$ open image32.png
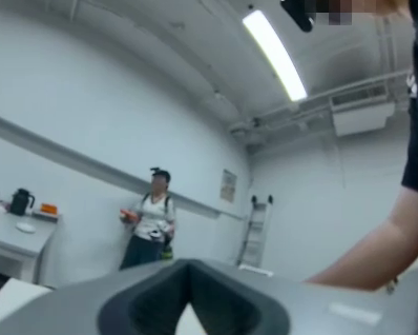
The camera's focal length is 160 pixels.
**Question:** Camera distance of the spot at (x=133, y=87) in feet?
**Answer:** 5.9 ft

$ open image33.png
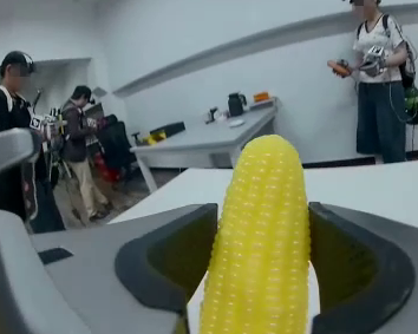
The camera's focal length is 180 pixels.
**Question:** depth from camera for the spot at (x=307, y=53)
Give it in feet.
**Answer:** 4.0 ft

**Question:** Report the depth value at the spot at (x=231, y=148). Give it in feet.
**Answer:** 3.2 ft

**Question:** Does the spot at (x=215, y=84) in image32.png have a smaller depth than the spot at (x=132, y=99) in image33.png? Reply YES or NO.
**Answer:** YES

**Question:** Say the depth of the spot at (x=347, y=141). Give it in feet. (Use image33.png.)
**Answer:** 4.7 ft

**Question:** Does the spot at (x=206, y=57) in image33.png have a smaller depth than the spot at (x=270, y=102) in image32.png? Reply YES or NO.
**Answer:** YES

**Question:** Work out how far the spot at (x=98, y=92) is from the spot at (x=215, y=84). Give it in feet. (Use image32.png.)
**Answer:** 5.3 ft

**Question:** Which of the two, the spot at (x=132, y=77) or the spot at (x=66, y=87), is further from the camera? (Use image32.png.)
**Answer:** The spot at (x=132, y=77)

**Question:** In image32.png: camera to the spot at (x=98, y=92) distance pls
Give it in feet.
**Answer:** 4.8 ft

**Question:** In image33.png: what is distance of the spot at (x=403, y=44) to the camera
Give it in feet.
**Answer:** 1.6 ft

